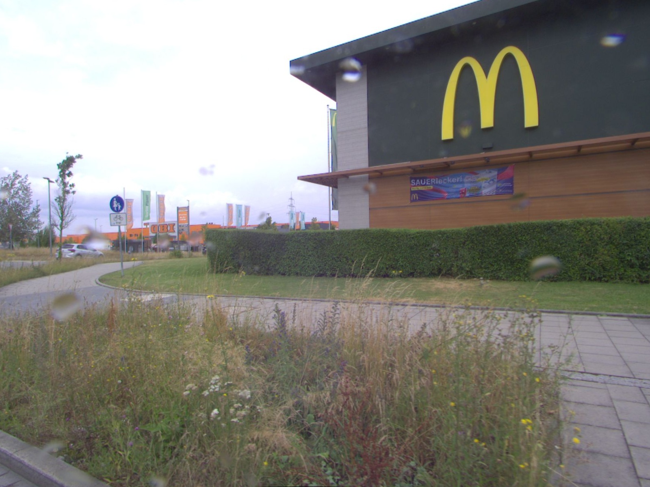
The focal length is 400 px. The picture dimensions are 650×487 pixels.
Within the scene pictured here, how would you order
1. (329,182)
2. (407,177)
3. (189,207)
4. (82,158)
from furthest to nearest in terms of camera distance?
(189,207) → (82,158) → (329,182) → (407,177)

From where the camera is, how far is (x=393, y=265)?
1148 centimetres

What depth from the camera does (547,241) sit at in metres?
9.54

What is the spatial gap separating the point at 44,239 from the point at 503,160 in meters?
74.2

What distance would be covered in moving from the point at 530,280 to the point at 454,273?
175cm

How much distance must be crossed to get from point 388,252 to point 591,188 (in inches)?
321

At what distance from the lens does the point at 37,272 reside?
15.9m

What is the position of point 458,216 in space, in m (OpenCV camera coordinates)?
(5.38, -1.05, 16.41)

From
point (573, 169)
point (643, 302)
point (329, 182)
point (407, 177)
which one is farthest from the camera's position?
point (329, 182)

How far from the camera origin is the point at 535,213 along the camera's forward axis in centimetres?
1511

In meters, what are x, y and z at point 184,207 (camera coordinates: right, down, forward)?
(-21.77, -5.36, 60.66)

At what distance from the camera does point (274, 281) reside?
12155 mm

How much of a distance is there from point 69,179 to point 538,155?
22.8 meters

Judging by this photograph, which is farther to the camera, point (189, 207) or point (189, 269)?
point (189, 207)

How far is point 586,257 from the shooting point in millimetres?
9226

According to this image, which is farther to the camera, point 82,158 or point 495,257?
point 82,158

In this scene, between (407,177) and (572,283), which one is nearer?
(572,283)

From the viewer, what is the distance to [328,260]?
12455 mm

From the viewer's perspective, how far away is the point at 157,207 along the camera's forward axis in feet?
203

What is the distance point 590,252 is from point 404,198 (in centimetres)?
891

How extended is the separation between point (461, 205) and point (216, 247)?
9882 millimetres

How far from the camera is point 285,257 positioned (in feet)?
44.0

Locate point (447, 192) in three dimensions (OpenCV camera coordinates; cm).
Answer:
(498, -200, 1657)
